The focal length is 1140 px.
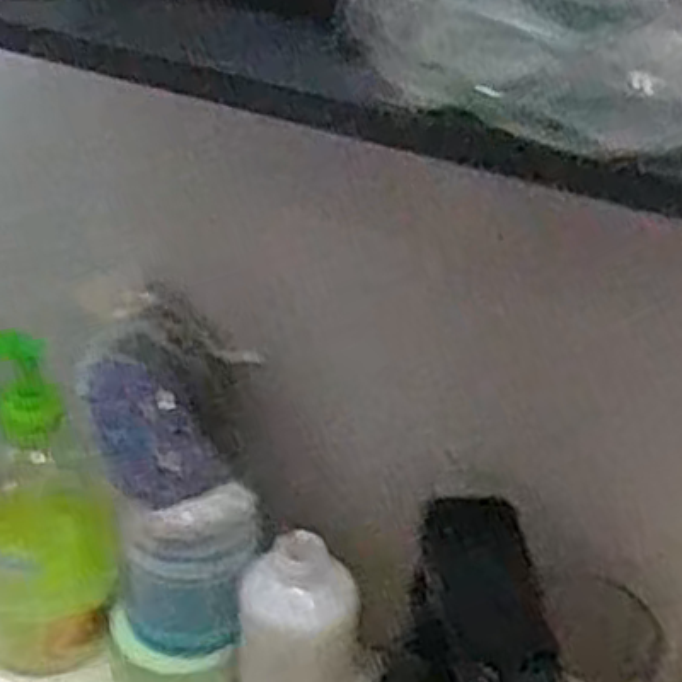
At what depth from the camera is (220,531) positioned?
553 mm

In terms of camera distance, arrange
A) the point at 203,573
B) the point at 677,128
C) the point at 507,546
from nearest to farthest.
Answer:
the point at 677,128, the point at 507,546, the point at 203,573

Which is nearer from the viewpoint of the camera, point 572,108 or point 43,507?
point 572,108

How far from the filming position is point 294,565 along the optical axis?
1.816 ft

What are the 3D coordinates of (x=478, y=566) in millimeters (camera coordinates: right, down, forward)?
(60, 99, 518)

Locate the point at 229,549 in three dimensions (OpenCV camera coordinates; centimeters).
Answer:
(-5.5, 10.1, 56.3)

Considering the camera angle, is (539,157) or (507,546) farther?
(507,546)

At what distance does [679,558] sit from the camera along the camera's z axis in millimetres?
630

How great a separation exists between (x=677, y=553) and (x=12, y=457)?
35.4 centimetres

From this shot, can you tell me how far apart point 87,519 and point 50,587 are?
4.7cm

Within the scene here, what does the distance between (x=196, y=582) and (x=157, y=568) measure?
0.85 inches

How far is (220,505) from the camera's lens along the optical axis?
0.55 metres

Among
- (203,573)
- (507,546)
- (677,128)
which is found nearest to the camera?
(677,128)

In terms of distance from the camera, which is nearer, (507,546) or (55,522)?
(507,546)

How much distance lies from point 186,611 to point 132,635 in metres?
0.03

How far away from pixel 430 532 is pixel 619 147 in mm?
226

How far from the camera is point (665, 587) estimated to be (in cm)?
63.8

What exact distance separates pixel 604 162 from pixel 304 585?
27.6 centimetres

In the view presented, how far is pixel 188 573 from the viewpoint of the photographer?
569mm

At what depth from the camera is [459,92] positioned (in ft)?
1.21

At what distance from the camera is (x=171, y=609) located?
583mm

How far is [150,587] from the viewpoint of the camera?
574mm

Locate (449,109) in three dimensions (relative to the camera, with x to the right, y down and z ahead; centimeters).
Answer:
(3.6, -7.6, 37.2)
